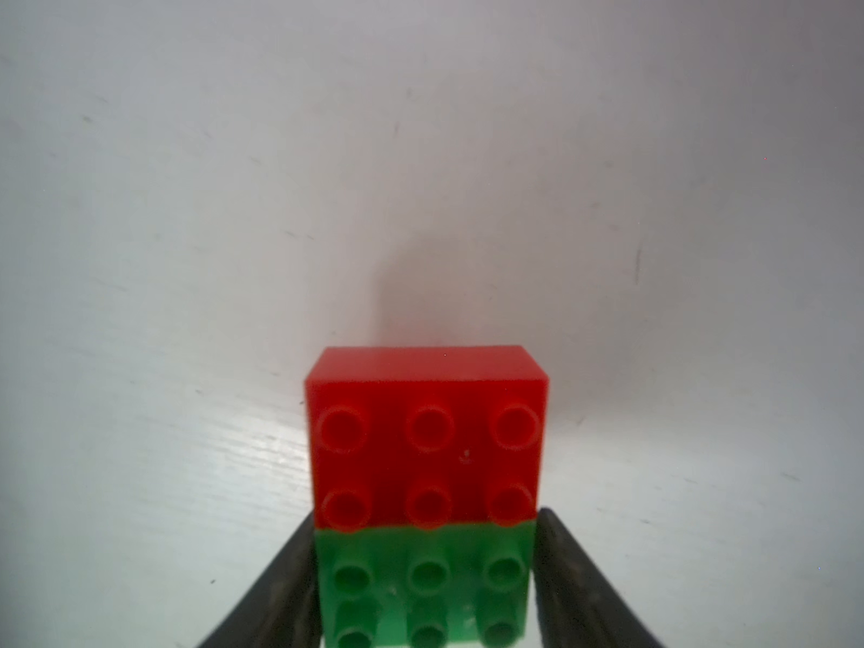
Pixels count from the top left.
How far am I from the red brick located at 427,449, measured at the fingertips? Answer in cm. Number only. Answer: 4
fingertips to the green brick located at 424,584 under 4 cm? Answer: Yes
